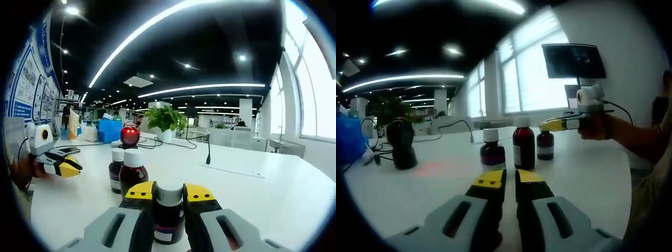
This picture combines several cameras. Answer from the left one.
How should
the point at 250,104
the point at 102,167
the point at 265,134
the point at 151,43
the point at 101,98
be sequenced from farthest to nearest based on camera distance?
the point at 101,98 → the point at 250,104 → the point at 265,134 → the point at 151,43 → the point at 102,167

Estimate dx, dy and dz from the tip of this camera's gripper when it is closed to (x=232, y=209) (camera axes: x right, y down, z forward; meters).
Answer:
(0.109, 0.109, 0.031)

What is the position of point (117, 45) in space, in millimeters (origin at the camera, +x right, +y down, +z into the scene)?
(-1452, -2198, 1997)

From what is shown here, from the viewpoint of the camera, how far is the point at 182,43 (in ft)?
6.842

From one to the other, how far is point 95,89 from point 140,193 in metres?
6.455

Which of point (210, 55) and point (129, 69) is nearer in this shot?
point (210, 55)

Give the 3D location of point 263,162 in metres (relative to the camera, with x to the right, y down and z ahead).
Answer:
(0.485, 0.178, 0.433)

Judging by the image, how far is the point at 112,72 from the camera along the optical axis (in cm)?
333.1

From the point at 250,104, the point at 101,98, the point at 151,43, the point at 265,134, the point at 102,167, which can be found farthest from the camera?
the point at 101,98

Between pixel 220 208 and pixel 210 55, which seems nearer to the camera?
pixel 220 208

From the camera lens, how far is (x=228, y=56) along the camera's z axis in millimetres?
2227

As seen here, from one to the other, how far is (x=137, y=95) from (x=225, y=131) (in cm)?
516.4

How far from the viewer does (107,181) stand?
236 mm

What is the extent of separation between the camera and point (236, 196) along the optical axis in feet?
0.676

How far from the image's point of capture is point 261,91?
3413 millimetres

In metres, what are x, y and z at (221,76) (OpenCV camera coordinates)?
(1.628, -1.808, 3.216)

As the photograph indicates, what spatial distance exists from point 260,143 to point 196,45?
109.28 inches

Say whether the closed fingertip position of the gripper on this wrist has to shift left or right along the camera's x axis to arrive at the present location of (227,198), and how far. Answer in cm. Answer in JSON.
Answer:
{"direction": "right", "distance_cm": 11.6}

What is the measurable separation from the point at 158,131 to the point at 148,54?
2731 mm

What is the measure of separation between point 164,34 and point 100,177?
2776 mm

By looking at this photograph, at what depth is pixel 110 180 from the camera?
19.9 cm

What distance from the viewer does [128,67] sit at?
10.415ft

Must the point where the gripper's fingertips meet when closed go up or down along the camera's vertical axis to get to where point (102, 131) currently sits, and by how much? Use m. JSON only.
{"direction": "up", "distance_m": 0.039}

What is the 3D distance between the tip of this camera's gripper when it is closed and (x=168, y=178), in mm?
210

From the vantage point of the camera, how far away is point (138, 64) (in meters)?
3.043

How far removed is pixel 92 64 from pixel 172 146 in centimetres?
408.1

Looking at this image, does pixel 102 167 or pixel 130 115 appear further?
pixel 130 115
